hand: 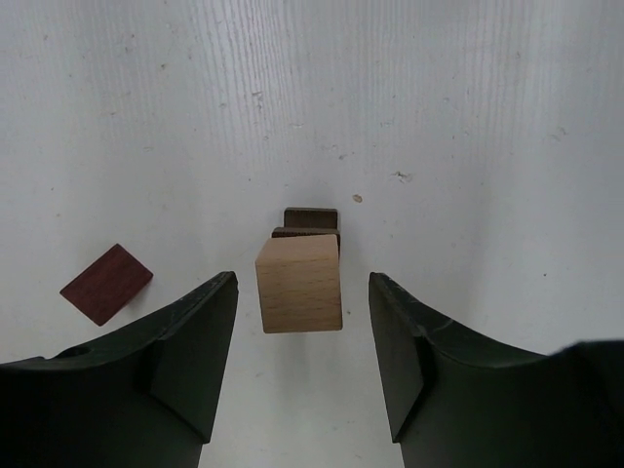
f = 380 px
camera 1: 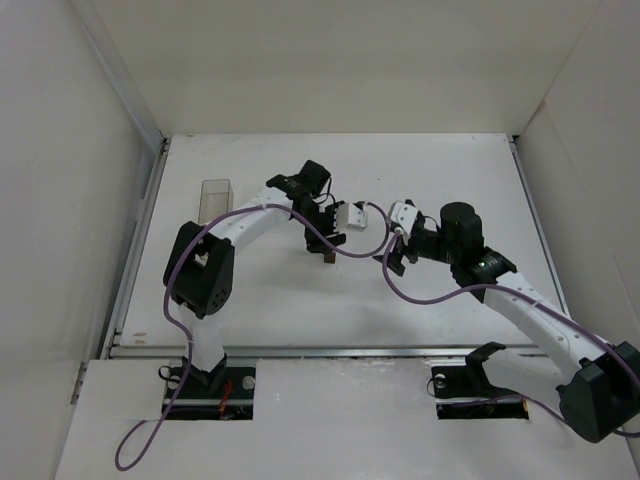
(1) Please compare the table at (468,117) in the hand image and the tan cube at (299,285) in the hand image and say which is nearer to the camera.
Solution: The tan cube.
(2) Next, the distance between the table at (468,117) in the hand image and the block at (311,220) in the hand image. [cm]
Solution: 10.0 centimetres.
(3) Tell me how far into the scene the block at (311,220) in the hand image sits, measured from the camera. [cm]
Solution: 21.0 centimetres.
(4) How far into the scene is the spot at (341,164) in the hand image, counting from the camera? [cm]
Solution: 21.1 centimetres.
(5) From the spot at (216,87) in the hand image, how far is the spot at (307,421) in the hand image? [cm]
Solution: 21.6 centimetres.
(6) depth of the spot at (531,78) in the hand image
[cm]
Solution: 19.6 centimetres.
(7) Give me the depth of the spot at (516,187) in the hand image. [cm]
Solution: 21.1 centimetres.
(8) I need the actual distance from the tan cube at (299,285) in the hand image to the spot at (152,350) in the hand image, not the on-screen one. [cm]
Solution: 6.6 centimetres.
